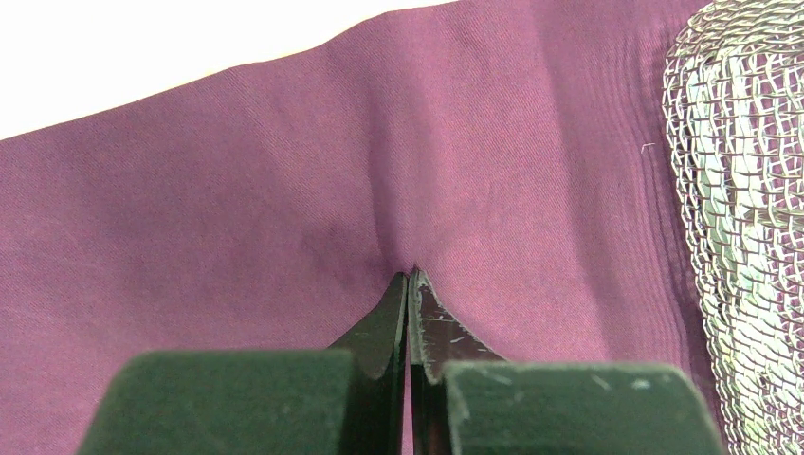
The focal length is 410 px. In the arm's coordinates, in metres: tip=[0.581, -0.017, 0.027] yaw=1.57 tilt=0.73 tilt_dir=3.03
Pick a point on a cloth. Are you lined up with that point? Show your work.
Cloth: at (445, 144)
Spot straight below the gripper: (404, 278)
Gap right in the picture ≈ 0.014 m
Gap up in the picture ≈ 0.047 m
Picture right, in the arm's axes = (cos(yaw), sin(yaw)) = (cos(1.57), sin(1.57)) = (0.001, 1.000)
Picture up, in the arm's axes = (-sin(yaw), cos(yaw)) = (-1.000, 0.001)
Move = gap right × picture right + gap up × picture up = 0.014 × (0.001, 1.000) + 0.047 × (-1.000, 0.001) = (-0.047, 0.014) m
Goal = tip + move = (0.581, -0.017) + (-0.047, 0.014) = (0.534, -0.003) m
Distance to move = √((-0.047)² + 0.014²) = 0.049 m
Lined up (within 0.02 m)? 0.049 ≥ 0.02, so no
